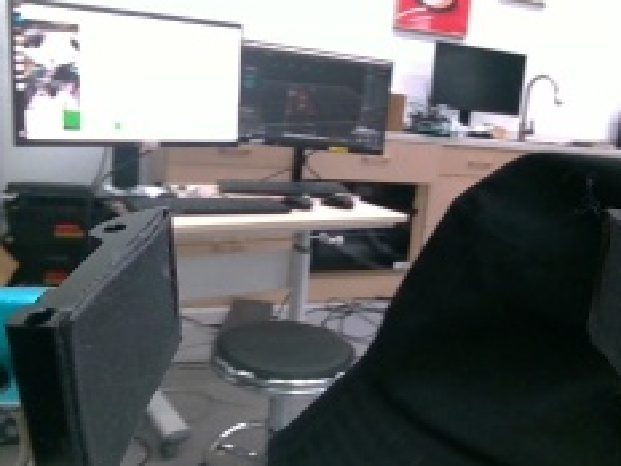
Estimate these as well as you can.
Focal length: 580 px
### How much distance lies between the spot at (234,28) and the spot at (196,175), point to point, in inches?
Approximately 34.3 in.

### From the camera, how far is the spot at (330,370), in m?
Approximately 1.197 m.

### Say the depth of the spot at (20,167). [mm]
Approximately 2778 mm.

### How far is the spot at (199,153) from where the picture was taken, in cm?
Approximately 246.6 cm.

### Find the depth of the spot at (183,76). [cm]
Approximately 166.8 cm.

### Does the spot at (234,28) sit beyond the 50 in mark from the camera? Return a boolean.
True

